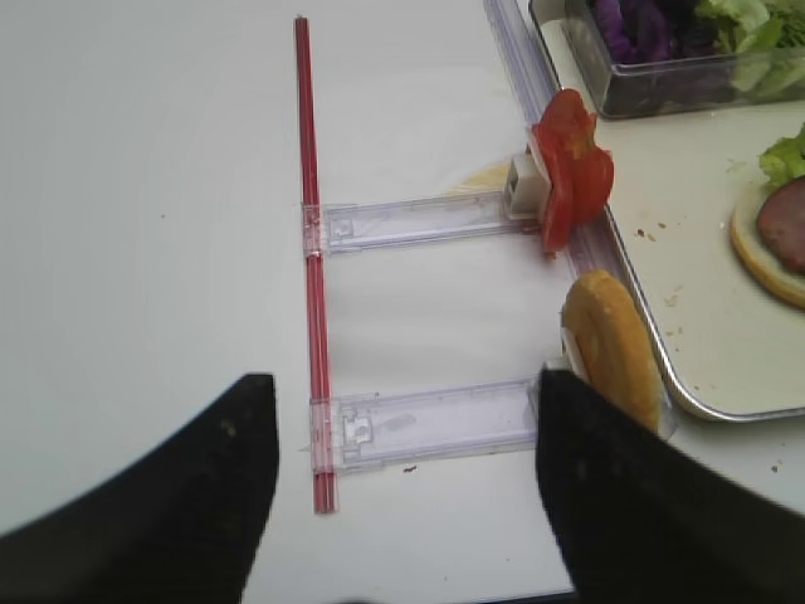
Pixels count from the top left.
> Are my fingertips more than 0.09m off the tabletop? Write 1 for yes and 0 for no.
1
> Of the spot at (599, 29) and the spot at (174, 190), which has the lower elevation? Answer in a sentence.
The spot at (174, 190) is lower.
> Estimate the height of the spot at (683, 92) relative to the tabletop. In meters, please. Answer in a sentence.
Its height is 0.021m.
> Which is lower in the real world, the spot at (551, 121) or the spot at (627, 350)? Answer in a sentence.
The spot at (551, 121) is lower.
